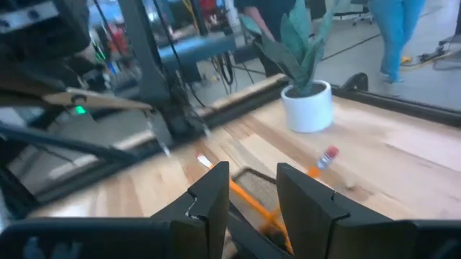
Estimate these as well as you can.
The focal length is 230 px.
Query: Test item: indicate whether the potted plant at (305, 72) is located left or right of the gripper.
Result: Right
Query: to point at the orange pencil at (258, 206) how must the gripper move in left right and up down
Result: Right: 1.5 centimetres, then down: 8.7 centimetres
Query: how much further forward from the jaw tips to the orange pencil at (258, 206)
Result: ~8.4 centimetres
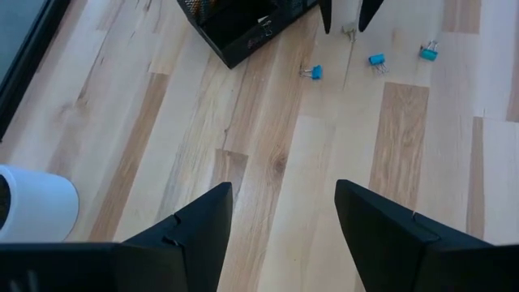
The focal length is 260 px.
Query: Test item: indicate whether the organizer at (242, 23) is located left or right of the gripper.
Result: Left
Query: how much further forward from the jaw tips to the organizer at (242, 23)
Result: ~27.5 centimetres
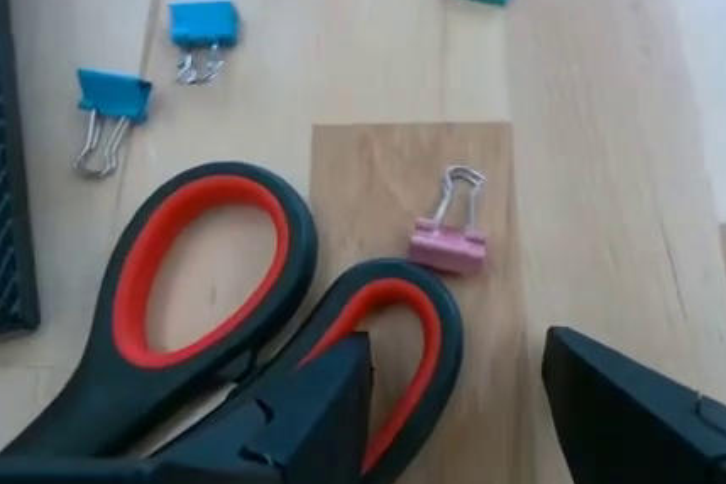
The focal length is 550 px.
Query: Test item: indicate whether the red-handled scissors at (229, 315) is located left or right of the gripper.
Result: Left
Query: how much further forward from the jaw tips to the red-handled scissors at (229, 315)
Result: ~0.8 centimetres
